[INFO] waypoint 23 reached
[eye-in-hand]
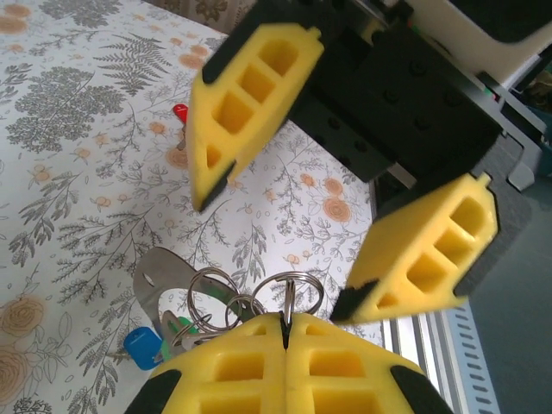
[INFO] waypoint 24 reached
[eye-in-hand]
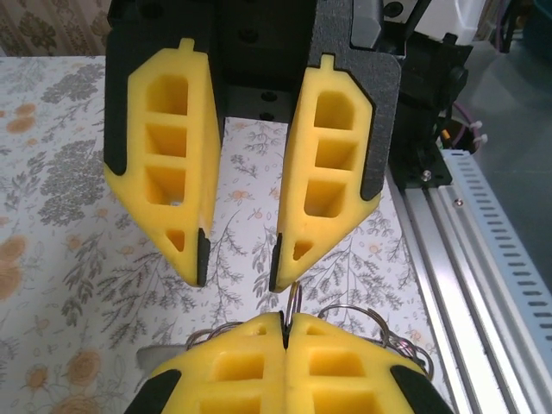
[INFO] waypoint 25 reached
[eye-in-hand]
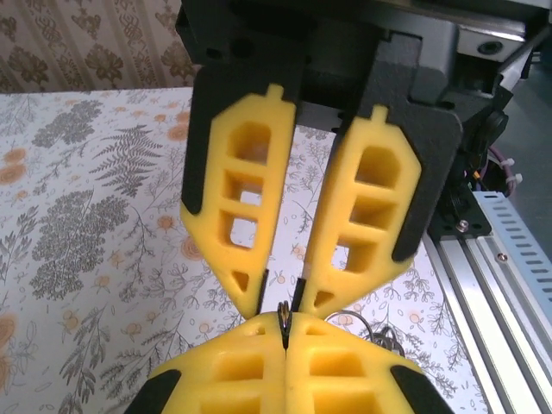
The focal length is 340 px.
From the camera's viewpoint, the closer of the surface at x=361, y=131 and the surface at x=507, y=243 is the surface at x=361, y=131.
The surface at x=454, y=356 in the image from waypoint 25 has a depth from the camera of 299 mm.
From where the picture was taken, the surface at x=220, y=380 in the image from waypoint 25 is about 71 mm away.
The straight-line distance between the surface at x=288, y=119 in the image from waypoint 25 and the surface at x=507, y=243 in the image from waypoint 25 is 394 mm.
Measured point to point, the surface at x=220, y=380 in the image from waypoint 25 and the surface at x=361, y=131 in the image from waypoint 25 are 66 mm apart.
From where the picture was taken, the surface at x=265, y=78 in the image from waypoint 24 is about 124 mm away.
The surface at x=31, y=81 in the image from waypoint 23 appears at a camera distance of 394 mm.
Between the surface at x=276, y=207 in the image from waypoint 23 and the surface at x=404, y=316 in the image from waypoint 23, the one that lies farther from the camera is the surface at x=276, y=207 in the image from waypoint 23.
